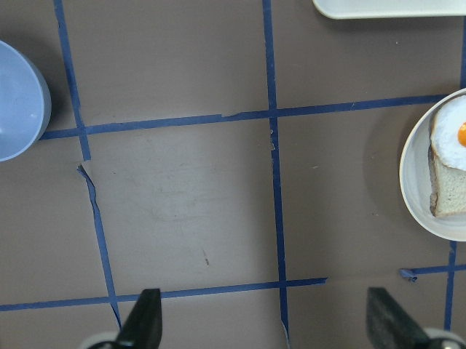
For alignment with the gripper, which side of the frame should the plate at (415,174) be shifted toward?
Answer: left
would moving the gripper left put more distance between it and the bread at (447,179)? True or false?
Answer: true
